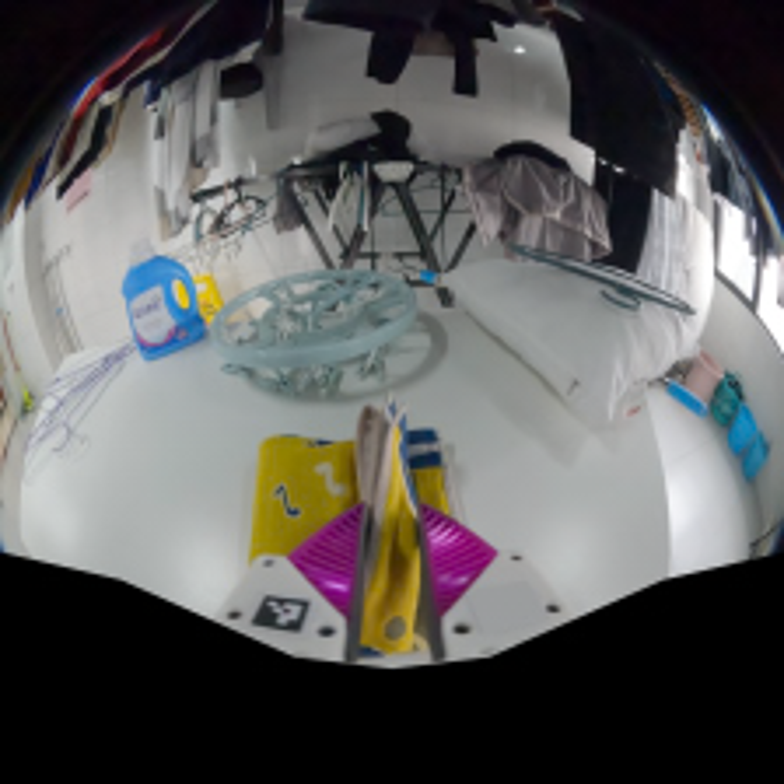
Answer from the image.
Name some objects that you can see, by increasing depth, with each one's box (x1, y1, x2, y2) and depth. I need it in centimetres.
- yellow package: [248, 438, 360, 560], 22.7 cm
- white pillow: [448, 259, 693, 427], 27.3 cm
- blue detergent bottle: [122, 242, 206, 360], 40.0 cm
- gray garment: [462, 158, 612, 262], 77.0 cm
- black garment: [494, 140, 570, 172], 83.7 cm
- gray garment: [273, 178, 301, 234], 105.6 cm
- yellow package: [192, 273, 224, 326], 128.4 cm

